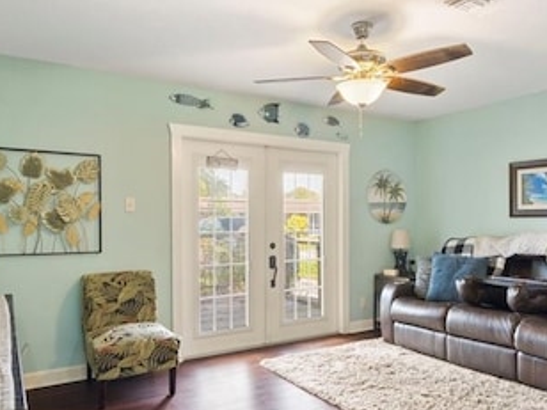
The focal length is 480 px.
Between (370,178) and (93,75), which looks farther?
(370,178)

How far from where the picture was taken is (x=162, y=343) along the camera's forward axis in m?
3.30

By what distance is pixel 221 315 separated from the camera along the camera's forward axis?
4.44 meters

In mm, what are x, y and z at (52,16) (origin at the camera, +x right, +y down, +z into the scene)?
(-1285, -1095, 2895)

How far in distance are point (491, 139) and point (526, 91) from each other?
603 millimetres

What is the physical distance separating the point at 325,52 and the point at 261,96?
6.62 ft

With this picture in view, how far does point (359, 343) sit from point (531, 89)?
2879 millimetres

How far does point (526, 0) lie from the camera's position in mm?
2599

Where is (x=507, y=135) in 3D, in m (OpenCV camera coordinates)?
(2.35, -0.69, 4.71)

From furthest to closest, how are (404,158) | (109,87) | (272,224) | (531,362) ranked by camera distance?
1. (404,158)
2. (272,224)
3. (109,87)
4. (531,362)

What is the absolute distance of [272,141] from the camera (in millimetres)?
4672

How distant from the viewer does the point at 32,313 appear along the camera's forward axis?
3.59 m

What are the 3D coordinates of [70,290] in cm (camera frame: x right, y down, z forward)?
(-156, 67, 373)

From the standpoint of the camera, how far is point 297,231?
490 centimetres

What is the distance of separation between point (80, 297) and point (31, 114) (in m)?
1.42

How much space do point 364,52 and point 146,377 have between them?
291 cm

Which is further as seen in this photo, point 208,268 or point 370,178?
point 370,178

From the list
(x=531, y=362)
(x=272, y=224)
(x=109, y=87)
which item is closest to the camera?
(x=531, y=362)

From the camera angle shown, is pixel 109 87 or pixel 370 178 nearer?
pixel 109 87

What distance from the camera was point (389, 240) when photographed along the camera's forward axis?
548cm

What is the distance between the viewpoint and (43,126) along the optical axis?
3670mm

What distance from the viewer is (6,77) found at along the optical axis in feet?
11.7

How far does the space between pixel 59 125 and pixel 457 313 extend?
348 centimetres
